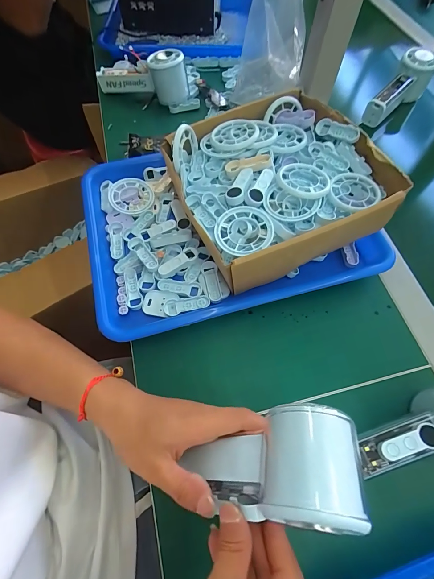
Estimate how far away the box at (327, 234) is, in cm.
34.6
